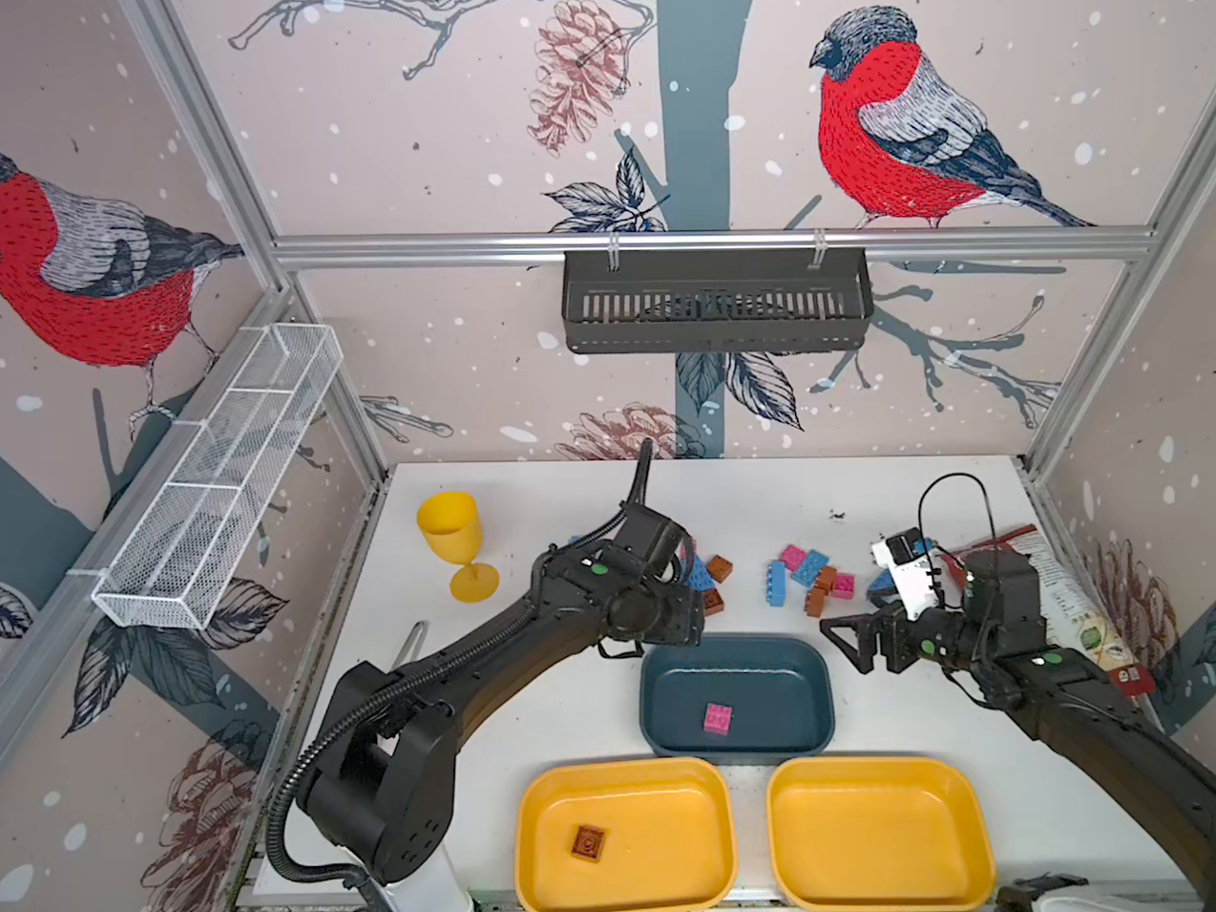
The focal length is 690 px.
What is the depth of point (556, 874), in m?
0.810
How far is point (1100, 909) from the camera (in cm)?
58.2
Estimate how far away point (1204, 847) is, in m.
0.448
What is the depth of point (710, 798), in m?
0.855
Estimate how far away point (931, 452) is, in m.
1.284
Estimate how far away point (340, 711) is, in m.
0.474
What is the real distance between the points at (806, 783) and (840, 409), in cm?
65.0
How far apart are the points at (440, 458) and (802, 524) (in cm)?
67.1
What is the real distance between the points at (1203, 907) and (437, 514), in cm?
89.9
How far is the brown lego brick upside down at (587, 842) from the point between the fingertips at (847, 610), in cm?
41.2
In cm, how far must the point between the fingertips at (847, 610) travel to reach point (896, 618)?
10.8
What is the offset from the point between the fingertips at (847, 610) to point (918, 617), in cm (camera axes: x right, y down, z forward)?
5.3, -0.4, -9.5
